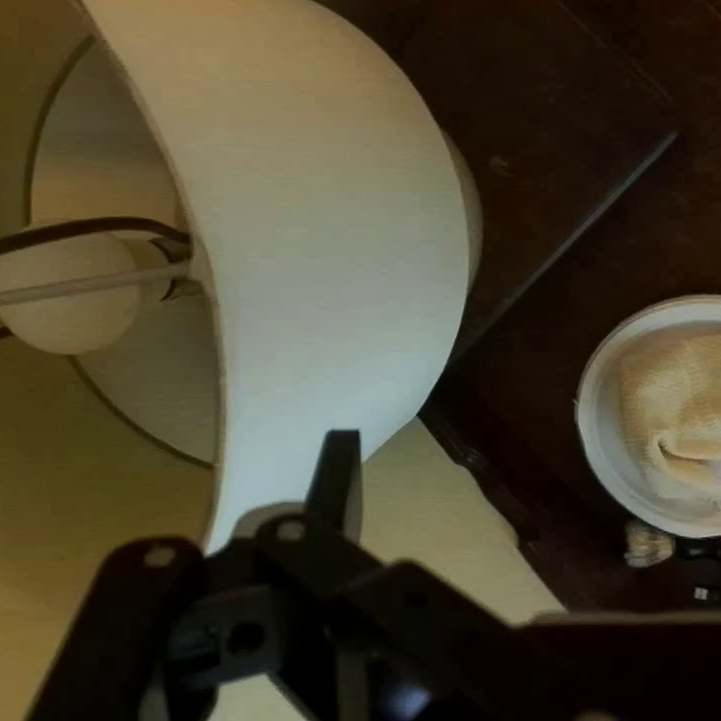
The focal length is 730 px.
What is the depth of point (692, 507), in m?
0.78
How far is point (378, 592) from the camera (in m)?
0.09
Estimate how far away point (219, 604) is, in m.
0.11
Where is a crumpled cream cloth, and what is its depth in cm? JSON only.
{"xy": [699, 402], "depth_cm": 73.1}
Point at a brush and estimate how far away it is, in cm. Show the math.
Location: (649, 547)
Endpoints: (626, 543), (675, 545)
Span in the image = √((675 - 626)² + (545 - 543)²) = 49 px
True span ≈ 5.4 cm
Distance from the camera = focal length · true span / span in the image = 730 · 5.4 / 49 = 80.4 cm
